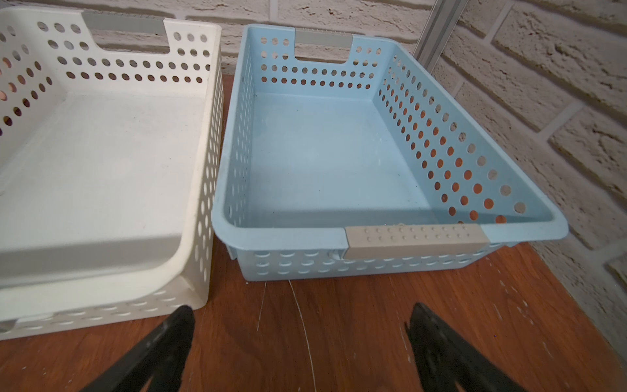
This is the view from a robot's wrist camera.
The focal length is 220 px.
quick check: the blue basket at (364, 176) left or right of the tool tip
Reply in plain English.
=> With respect to the fingers, the blue basket at (364, 176) is located on the right.
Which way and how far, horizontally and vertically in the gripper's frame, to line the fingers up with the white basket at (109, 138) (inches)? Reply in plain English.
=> The sideways and vertical offset from the gripper's axis to the white basket at (109, 138) is 8.0 inches to the left and 1.3 inches up.
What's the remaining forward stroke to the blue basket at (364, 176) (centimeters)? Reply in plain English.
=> The axial distance from the jaws to the blue basket at (364, 176) is 16.5 centimeters.
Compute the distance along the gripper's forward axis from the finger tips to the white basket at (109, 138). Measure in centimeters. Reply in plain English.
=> The approach depth from the fingertips to the white basket at (109, 138) is about 16.3 centimeters.
